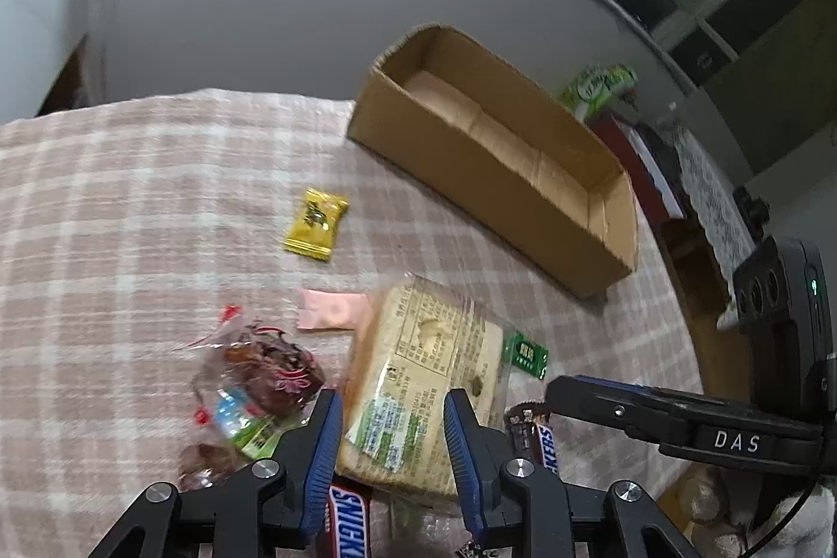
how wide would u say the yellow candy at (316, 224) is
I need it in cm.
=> 3 cm
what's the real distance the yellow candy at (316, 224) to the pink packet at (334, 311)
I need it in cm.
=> 5 cm
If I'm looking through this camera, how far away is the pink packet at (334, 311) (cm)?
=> 20 cm
